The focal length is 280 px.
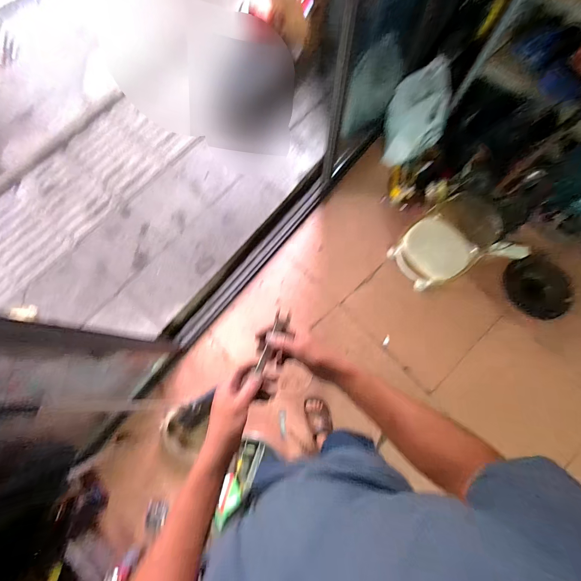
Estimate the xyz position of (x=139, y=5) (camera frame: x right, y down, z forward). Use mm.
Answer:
(-589, -1111, 1093)

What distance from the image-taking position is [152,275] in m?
1.33

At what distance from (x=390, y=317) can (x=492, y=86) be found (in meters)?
1.12

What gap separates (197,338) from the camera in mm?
1370

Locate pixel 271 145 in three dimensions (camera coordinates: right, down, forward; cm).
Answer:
(-10.5, -78.3, 151.6)

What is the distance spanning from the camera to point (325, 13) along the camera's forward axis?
1.42 m

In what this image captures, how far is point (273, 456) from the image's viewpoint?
3.888ft

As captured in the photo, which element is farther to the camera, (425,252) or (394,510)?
(425,252)

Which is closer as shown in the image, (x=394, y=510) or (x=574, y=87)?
(x=394, y=510)

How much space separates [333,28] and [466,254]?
1355mm

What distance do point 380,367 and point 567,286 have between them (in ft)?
3.14

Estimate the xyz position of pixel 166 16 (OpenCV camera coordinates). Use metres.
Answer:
(-0.524, -1.155, 1.179)

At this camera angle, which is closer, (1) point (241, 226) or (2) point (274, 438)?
(2) point (274, 438)

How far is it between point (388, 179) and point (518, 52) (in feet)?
2.16

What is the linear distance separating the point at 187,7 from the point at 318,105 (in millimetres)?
706

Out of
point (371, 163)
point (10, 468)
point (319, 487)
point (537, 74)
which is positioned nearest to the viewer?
point (319, 487)

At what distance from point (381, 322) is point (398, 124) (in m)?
1.02

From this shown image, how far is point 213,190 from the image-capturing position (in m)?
1.45

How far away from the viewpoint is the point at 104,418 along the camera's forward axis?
1.21 meters

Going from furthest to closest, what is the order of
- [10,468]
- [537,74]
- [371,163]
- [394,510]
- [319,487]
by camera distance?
[371,163] > [537,74] > [10,468] > [319,487] > [394,510]

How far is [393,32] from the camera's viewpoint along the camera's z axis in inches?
50.75

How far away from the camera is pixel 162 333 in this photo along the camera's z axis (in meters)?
1.33

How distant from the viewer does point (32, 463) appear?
106.7cm
